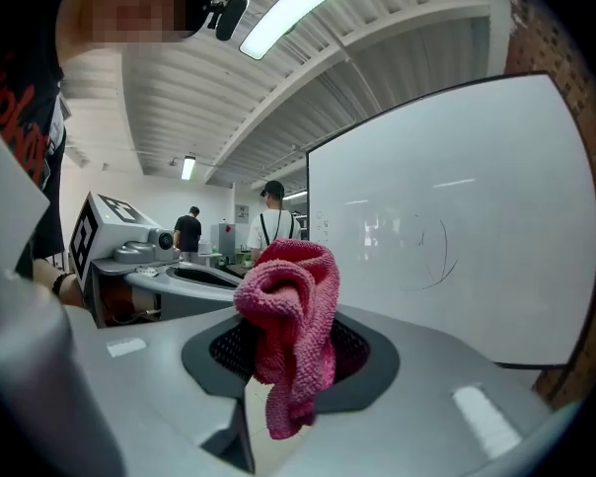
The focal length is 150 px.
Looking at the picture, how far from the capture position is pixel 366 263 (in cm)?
53.3

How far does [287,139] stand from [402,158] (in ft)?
7.497

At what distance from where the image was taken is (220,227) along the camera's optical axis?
11.236ft

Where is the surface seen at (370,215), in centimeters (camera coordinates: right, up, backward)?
(26.7, 8.1, -51.5)

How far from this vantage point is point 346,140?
566mm

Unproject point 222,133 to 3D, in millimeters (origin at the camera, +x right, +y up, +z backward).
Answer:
(-1212, 1670, -1916)

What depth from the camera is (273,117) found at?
164.1 centimetres

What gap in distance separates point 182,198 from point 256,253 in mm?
3553

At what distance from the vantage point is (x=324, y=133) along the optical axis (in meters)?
1.984

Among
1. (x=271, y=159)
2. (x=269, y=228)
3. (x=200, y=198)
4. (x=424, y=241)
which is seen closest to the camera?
(x=424, y=241)

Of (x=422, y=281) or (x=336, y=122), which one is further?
(x=336, y=122)

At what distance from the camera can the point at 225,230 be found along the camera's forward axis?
3502 mm

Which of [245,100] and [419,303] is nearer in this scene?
[419,303]

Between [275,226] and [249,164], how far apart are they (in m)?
2.577

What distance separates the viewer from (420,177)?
0.368 m

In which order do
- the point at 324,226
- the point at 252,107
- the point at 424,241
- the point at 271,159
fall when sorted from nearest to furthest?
the point at 424,241 → the point at 324,226 → the point at 252,107 → the point at 271,159

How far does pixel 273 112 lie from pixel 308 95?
51.0cm

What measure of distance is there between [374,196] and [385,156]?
0.497ft

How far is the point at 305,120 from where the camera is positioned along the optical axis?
1723mm

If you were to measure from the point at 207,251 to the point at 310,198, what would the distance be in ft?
10.998

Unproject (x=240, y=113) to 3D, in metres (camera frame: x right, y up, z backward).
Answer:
(-0.760, 1.649, -1.518)

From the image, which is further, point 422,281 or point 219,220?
point 219,220

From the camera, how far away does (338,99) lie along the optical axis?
130.2cm
